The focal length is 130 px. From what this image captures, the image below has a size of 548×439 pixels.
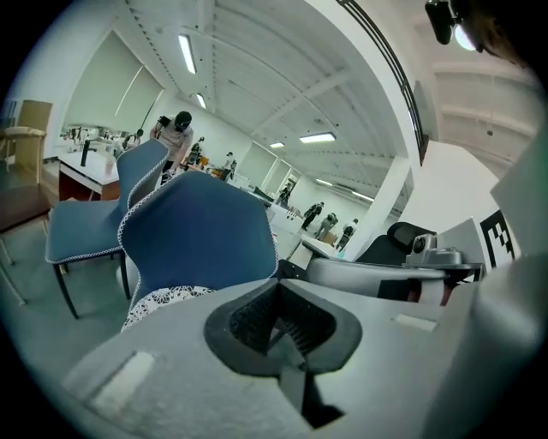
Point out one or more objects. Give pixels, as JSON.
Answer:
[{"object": "cushion", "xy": [163, 300]}]

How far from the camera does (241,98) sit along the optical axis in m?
2.699

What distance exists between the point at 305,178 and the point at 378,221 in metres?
4.102

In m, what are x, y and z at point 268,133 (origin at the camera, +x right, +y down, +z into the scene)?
(-0.240, -3.108, 4.294)

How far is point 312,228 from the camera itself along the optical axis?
5411 millimetres

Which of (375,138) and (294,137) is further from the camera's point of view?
(294,137)

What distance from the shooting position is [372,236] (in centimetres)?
161.7

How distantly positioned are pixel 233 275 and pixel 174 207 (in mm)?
272

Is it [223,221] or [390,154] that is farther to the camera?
[390,154]

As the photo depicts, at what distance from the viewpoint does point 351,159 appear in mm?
3083

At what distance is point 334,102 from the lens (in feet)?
5.211

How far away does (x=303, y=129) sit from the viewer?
119.90 inches

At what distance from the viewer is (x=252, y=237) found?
0.396 m

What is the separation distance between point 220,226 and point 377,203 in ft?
7.047

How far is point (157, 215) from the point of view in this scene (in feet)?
0.790

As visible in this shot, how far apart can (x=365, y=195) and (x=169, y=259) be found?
19.071ft

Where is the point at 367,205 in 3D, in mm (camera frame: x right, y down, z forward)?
(3838, -498, 4684)

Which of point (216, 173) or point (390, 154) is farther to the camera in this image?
point (216, 173)
